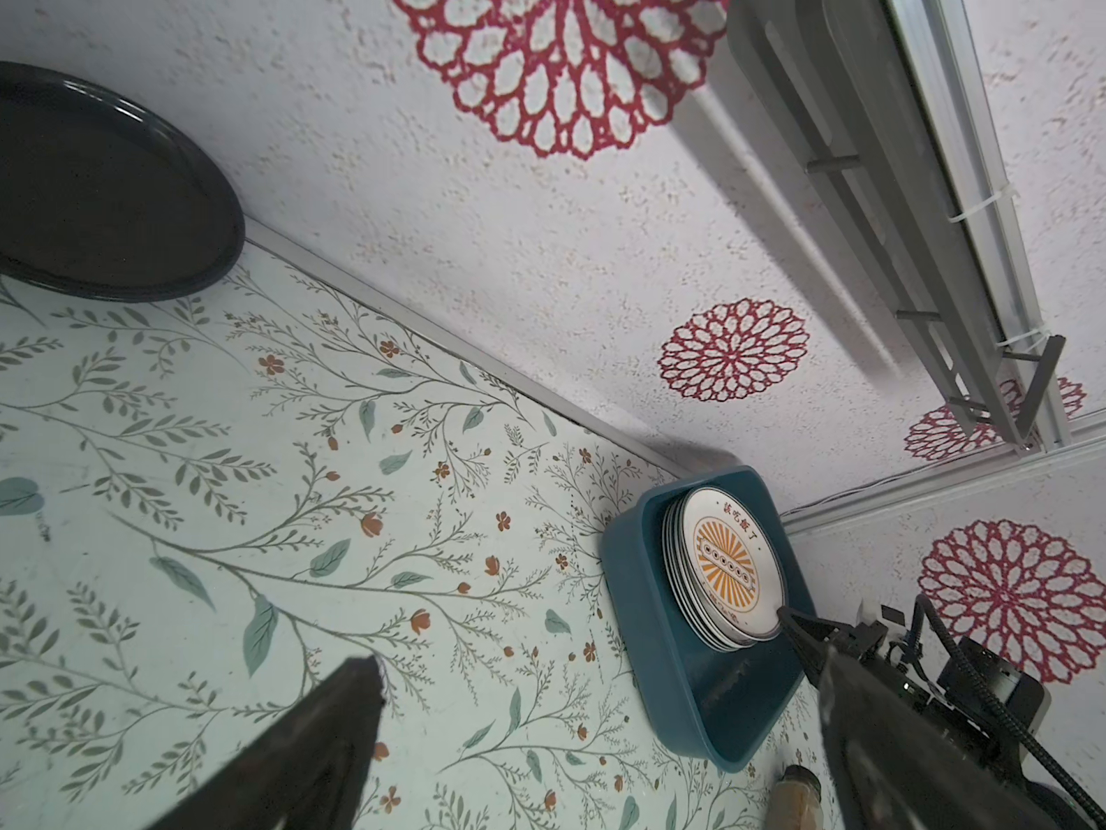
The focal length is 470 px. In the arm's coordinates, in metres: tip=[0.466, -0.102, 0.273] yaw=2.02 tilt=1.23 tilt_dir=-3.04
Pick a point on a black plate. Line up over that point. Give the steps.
Black plate: pixel (105, 211)
Where the gripper would land: (239, 744)
Error right in the picture ≈ -0.172 m
Error up in the picture ≈ 0.251 m
Picture right, in the arm's axes = (cos(yaw), sin(yaw)) = (cos(2.02), sin(2.02)) = (-0.434, 0.901)
Picture up, in the arm's axes = (-sin(yaw), cos(yaw)) = (-0.901, -0.434)
Move = error right * picture right + error up * picture up = -0.172 * (-0.434, 0.901) + 0.251 * (-0.901, -0.434) = (-0.152, -0.264) m
Target = tip + move = (0.466, -0.102) + (-0.152, -0.264) = (0.314, -0.366) m
Length of the move = sqrt((-0.152)^2 + (-0.264)^2) = 0.305 m
Lined up before the move (within 0.02 m)? 0.305 >= 0.02, so no
